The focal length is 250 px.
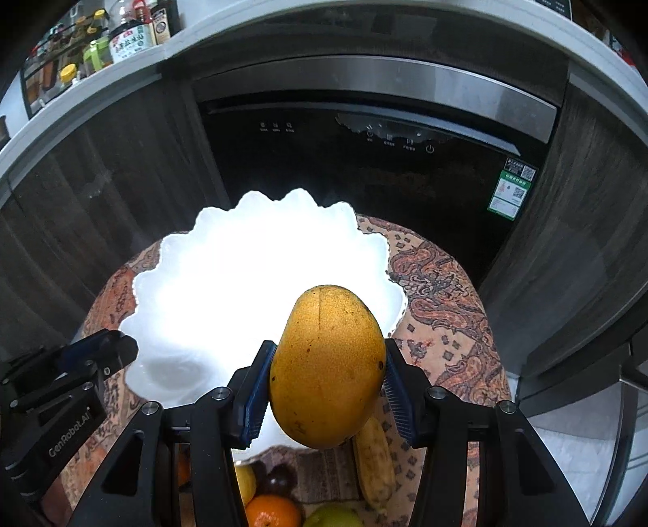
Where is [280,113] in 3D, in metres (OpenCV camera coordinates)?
(-0.073, -0.262, 0.327)

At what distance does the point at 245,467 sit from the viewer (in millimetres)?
153

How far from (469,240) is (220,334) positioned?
0.37 metres

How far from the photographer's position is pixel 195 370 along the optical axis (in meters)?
0.22

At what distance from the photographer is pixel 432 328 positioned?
0.24 metres

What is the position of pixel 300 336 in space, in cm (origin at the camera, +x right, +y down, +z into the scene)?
(-1.1, 2.3, 9.9)

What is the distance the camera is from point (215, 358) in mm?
236

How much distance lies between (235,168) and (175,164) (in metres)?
0.14

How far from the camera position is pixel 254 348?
0.24 m

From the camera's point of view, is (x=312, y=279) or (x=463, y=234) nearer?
(x=312, y=279)

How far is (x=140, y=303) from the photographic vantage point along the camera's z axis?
0.23m

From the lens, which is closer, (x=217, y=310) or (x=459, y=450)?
(x=459, y=450)

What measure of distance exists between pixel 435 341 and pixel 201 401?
0.748ft

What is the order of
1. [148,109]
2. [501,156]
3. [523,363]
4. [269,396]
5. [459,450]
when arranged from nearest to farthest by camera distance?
[459,450], [269,396], [501,156], [148,109], [523,363]

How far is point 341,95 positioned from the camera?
26.8 cm

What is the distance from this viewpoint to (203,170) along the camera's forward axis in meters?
0.51

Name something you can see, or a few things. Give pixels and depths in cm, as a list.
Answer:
- mango (327,365): 8.9 cm

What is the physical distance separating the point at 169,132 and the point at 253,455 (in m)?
0.57
